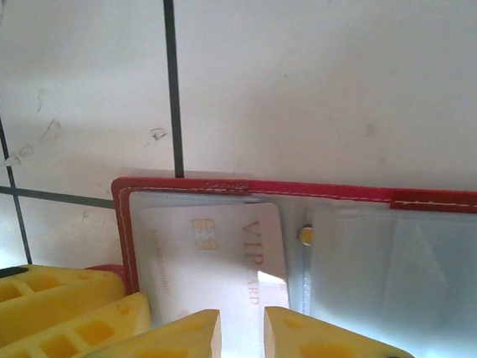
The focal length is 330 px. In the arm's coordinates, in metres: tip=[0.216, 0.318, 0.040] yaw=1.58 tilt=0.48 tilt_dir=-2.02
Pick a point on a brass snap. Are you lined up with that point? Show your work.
Brass snap: at (305, 236)
Spot straight below the gripper: (266, 293)
Offset right in the picture ≈ 0.011 m
Offset up in the picture ≈ 0.022 m
Picture right, in the arm's axes = (cos(yaw), sin(yaw)) = (cos(1.58), sin(1.58)) = (-0.009, 1.000)
Picture up, in the arm's axes = (-sin(yaw), cos(yaw)) = (-1.000, -0.009)
Move = offset right × picture right + offset up × picture up = 0.011 × (-0.009, 1.000) + 0.022 × (-1.000, -0.009) = (-0.022, 0.011) m
New position = tip + move = (0.216, 0.318) + (-0.022, 0.011) = (0.194, 0.329) m
Length of the move = √((-0.022)² + 0.011²) = 0.025 m
Lined up (within 0.02 m)? 0.025 ≥ 0.02, so no
